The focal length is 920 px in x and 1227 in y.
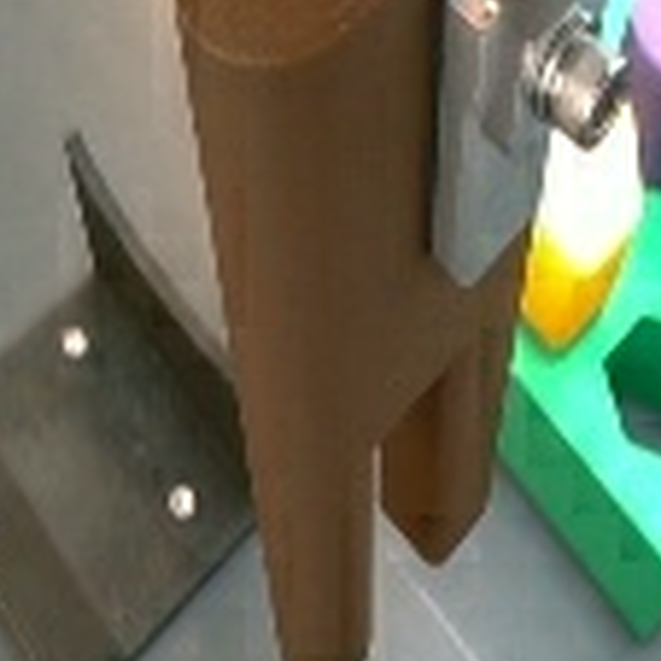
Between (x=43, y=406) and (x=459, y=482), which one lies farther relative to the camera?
(x=43, y=406)

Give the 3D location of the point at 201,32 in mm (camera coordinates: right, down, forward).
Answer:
(-15, -26, 107)

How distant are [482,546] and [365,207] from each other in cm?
27.5

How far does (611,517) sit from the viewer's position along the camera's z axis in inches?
13.56

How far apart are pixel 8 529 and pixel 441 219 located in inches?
10.64

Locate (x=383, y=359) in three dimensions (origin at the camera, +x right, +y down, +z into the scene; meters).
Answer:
(0.009, 0.004, 0.151)

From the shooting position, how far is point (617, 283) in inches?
14.73

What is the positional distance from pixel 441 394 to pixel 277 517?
39 millimetres

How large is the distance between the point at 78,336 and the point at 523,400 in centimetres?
19.1

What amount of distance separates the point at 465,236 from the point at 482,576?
25.8 cm

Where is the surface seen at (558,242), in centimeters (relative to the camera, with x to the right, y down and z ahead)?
(8.1, -2.3, 32.1)

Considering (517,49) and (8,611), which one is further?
(8,611)

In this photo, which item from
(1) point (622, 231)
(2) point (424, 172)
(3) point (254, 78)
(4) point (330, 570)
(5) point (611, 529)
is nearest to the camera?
(3) point (254, 78)

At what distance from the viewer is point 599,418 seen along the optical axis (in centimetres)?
34.9

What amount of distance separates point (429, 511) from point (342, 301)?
0.10m

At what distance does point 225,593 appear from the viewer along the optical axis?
1.212 ft

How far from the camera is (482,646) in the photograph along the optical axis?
14.28 inches

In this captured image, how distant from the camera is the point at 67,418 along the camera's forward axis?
391 mm

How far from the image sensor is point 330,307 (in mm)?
132

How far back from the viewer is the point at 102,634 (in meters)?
0.35

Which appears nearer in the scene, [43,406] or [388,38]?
[388,38]

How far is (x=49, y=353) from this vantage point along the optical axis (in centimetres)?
40.3

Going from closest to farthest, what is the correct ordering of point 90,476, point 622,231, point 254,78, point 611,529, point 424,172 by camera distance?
point 254,78 < point 424,172 < point 622,231 < point 611,529 < point 90,476
